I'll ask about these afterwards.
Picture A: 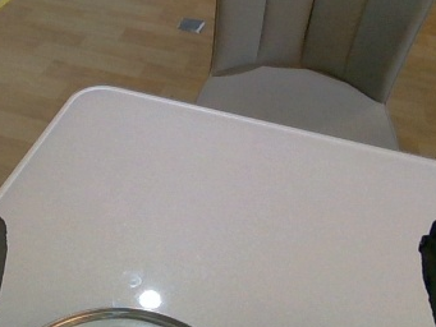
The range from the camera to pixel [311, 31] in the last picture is 1.32 m.
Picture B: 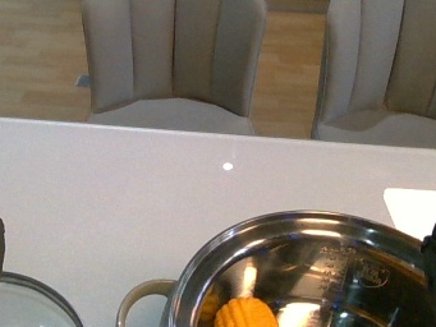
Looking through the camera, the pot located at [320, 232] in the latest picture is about 0.43 m away.
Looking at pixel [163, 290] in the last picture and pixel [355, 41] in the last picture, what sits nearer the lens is pixel [163, 290] in the last picture.
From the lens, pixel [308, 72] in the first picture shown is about 1.36 m away.
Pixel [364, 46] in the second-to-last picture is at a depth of 1.25 m.
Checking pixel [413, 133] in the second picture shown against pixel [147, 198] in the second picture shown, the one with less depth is pixel [147, 198] in the second picture shown.
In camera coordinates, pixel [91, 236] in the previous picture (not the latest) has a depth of 0.53 m.
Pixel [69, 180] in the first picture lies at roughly 0.58 m from the camera.
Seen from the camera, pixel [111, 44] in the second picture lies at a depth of 1.33 m.
